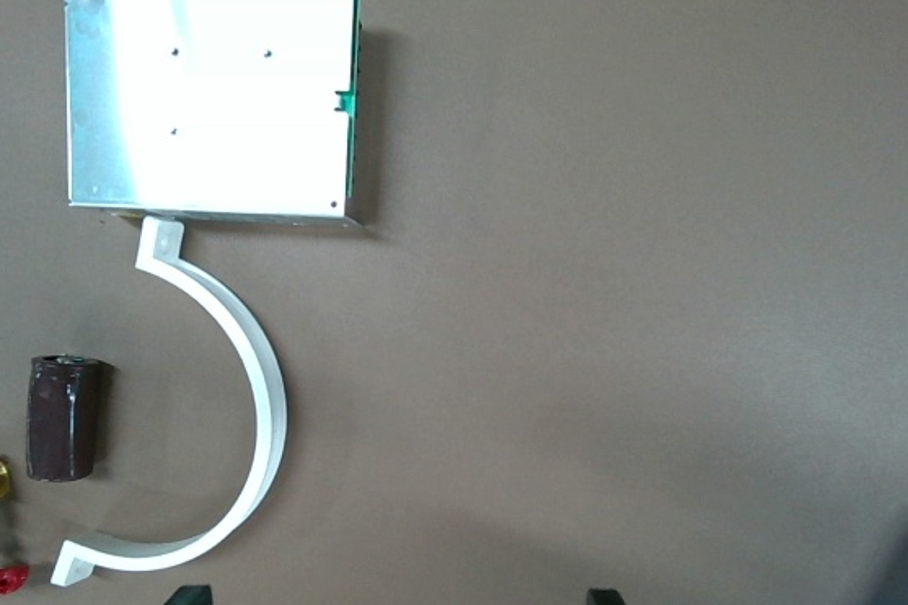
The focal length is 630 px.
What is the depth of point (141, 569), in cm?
31.9
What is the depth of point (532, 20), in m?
0.291
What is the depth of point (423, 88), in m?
0.300
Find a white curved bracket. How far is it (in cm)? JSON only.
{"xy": [98, 548], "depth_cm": 32.7}
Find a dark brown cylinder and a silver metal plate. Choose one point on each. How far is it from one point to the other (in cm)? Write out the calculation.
Dark brown cylinder: pixel (66, 380), depth ≈ 31.4 cm
Silver metal plate: pixel (211, 92), depth ≈ 27.2 cm
Difference across the image ≈ 15.3 cm
Depth difference = 31.4 - 27.2 = 4.2 cm
Straight-line distance = √(difference across the image² + depth difference²) = √(15.3² + 4.2²) = 15.9 cm
